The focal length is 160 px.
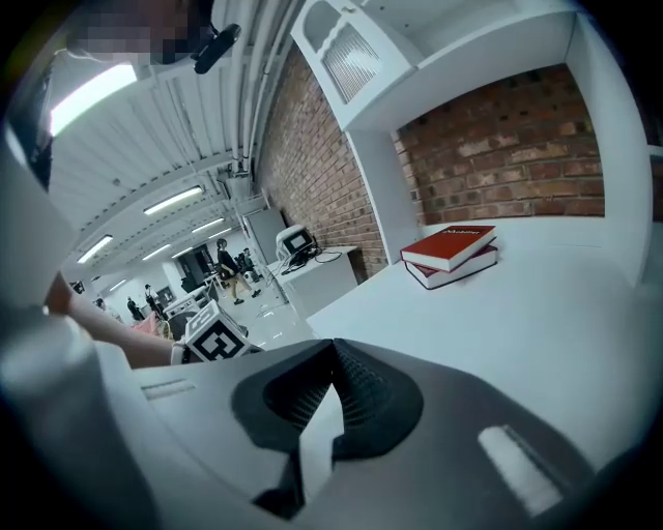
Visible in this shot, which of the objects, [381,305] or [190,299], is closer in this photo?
[381,305]

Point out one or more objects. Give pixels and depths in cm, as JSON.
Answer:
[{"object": "red book", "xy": [448, 253], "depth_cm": 30.6}]

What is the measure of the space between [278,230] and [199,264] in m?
3.289

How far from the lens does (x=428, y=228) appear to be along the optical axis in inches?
23.19

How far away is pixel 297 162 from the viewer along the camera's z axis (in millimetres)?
1342

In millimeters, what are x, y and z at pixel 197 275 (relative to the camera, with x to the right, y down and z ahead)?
(-3882, 398, 3617)

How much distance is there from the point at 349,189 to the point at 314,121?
1.941ft

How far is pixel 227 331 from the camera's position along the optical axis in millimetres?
175

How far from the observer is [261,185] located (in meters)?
2.795

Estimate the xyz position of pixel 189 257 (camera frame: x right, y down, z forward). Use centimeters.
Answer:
(-406.9, -13.0, 347.5)

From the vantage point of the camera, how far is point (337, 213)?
121.8 cm

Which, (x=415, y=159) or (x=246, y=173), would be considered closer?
(x=415, y=159)

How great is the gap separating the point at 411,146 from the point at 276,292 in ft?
8.289

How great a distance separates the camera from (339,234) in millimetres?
1330

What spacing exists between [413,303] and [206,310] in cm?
39.4

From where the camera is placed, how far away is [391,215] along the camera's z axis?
535 millimetres

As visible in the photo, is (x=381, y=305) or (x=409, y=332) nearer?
(x=409, y=332)

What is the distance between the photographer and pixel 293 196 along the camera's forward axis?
1.772 meters
